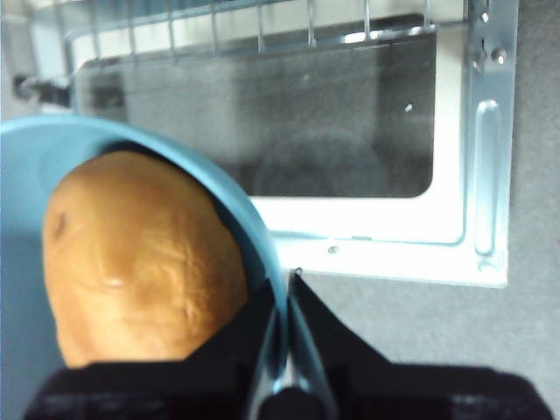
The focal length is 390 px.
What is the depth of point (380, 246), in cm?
21.2
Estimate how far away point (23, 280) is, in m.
0.15
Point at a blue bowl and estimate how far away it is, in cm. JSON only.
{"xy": [36, 174], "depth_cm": 14.1}
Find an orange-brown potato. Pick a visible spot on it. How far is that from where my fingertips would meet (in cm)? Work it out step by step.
Where the fingertips would meet: pixel (286, 284), depth ~ 13.4 cm
Orange-brown potato: pixel (139, 257), depth ~ 11.3 cm
Forward = object depth - fingertip depth = 11.3 - 13.4 = -2.1 cm
Right of the fingertips ~ -4.2 cm
Down from the fingertips ~ -1.2 cm
Straight-line distance = sqrt(forward**2 + right**2 + down**2) = sqrt((-2.1)**2 + (-4.2)**2 + (-1.2)**2) = 4.8 cm
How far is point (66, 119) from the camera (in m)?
0.11
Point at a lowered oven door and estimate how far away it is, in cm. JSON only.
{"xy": [472, 219], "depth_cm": 19.2}
